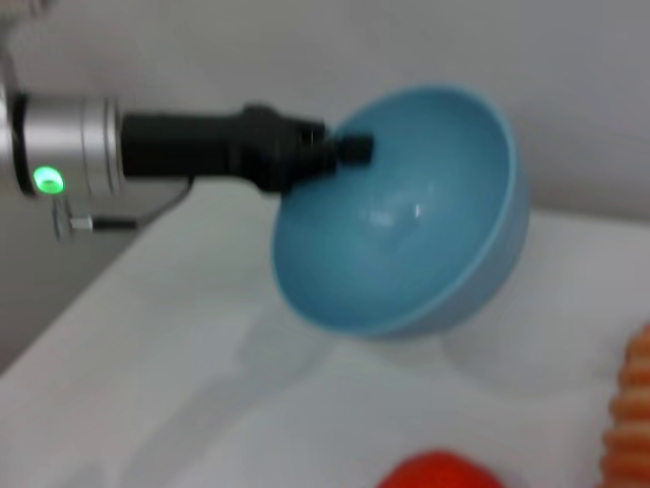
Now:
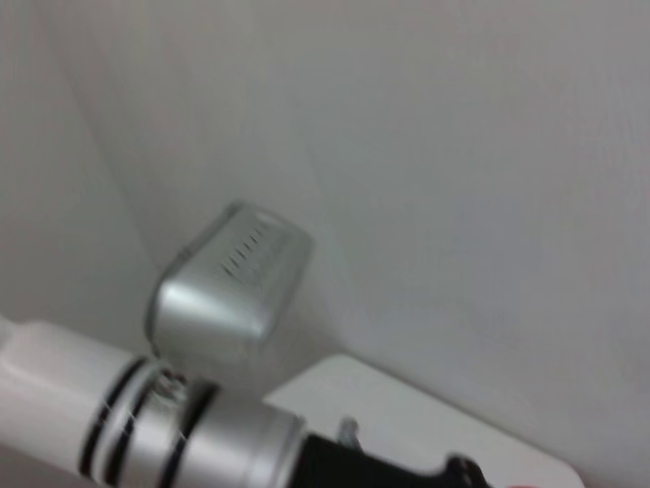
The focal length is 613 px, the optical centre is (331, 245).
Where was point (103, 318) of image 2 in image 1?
out of view
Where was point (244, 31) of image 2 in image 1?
out of view
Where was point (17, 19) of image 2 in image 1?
out of view
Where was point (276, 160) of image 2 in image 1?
out of view
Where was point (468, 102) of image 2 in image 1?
out of view
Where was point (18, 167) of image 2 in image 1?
out of view
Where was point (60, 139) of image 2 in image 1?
out of view
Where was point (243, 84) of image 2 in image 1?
out of view
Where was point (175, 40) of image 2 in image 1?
out of view
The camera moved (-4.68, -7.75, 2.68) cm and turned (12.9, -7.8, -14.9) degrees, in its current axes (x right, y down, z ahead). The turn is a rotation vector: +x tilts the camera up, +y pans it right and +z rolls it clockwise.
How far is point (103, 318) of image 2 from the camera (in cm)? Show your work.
In image 1: out of view, so can't triangulate
Estimated depth ≈ 147.7 cm
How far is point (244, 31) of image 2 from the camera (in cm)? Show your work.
In image 1: out of view, so can't triangulate
Estimated depth ≈ 65.8 cm
